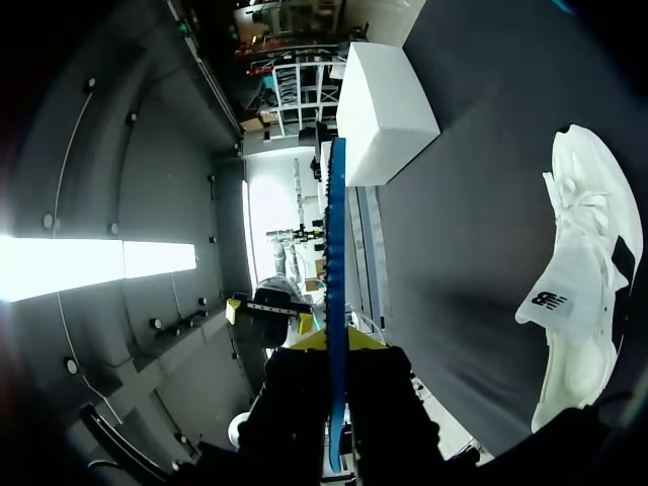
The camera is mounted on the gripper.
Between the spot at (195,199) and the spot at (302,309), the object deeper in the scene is the spot at (195,199).
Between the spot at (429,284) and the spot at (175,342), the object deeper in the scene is the spot at (175,342).
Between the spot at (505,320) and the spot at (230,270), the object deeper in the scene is the spot at (230,270).
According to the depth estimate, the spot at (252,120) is 12.0 feet from the camera.
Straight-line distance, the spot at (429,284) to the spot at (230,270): 15.6 feet.
